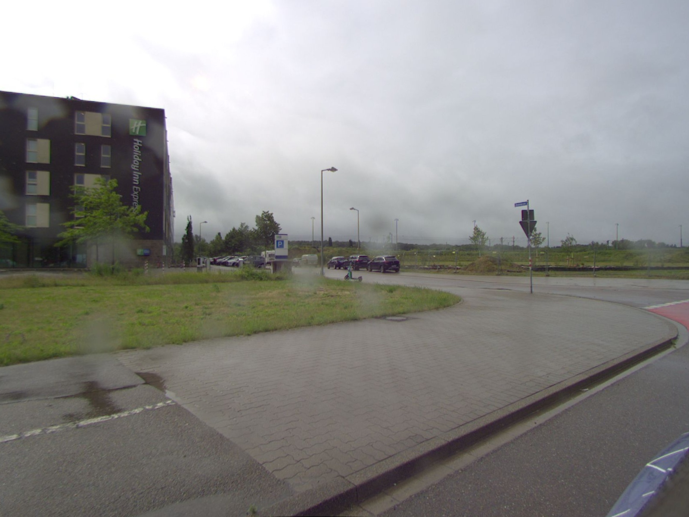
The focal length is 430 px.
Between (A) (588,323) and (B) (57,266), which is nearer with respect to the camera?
(A) (588,323)

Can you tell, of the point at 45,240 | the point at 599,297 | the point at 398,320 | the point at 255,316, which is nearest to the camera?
the point at 398,320

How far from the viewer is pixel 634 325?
9.52m

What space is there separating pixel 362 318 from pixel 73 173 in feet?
138

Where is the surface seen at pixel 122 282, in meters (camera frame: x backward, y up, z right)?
(-19.66, -1.12, -10.55)

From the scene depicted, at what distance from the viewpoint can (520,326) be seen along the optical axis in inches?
338

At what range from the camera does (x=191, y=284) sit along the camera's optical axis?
1994cm

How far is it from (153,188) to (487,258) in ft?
114

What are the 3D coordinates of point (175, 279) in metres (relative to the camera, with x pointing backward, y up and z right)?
(-21.44, -1.06, -8.69)

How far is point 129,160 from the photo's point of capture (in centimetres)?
4220

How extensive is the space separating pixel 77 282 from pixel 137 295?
6.07 m

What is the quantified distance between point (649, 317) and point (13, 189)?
4814 cm

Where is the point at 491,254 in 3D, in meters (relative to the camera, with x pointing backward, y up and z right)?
(-42.61, 0.34, 14.25)

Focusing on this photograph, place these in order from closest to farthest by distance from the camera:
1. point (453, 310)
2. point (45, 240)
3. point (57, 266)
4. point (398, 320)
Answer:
point (398, 320)
point (453, 310)
point (57, 266)
point (45, 240)

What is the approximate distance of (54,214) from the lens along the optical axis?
3972 centimetres

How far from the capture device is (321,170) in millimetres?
28995

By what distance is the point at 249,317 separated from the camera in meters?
9.24

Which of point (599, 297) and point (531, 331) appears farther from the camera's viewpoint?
point (599, 297)

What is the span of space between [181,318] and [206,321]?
0.86 metres

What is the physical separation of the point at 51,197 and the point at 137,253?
9.36 m

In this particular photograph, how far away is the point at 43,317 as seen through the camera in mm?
9121

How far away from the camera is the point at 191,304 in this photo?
1140 centimetres

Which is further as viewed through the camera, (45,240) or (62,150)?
(45,240)
